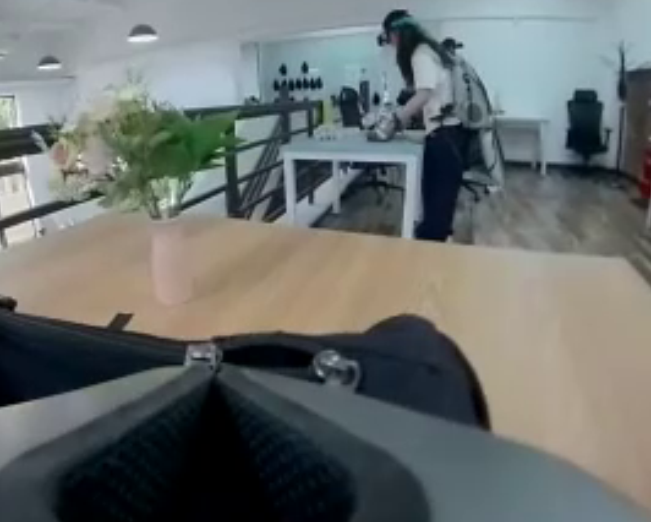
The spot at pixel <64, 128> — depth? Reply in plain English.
Approximately 335 millimeters.
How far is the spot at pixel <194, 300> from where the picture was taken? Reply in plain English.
Approximately 515 millimeters.
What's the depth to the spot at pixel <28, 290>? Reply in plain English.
Close to 480 millimeters.
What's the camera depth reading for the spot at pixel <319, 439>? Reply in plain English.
Approximately 83 millimeters.
